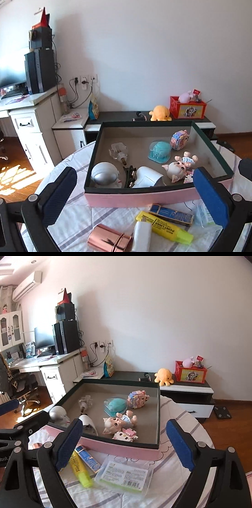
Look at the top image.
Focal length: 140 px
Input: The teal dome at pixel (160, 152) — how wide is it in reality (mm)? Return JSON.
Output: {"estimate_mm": 51}
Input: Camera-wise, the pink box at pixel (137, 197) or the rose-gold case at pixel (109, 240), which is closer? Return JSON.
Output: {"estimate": "rose-gold case"}
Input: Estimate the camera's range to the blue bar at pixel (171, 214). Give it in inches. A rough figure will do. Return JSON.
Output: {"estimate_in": 8}
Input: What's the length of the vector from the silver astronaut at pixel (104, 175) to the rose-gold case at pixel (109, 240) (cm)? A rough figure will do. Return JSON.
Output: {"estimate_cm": 11}
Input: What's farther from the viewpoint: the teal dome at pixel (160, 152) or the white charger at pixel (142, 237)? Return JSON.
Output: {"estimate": "teal dome"}
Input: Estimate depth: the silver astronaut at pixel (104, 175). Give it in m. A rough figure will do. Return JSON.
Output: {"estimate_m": 0.22}
